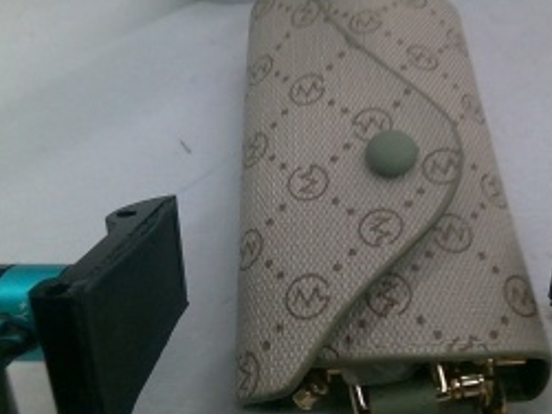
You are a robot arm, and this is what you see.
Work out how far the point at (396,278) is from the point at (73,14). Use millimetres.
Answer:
About 150 mm
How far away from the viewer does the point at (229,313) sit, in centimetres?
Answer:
About 11.4 cm
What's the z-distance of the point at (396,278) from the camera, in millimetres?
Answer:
About 87 mm
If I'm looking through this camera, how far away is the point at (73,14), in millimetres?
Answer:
About 174 mm
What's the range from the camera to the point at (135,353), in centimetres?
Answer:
About 7.9 cm
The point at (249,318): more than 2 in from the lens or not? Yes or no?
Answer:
Yes
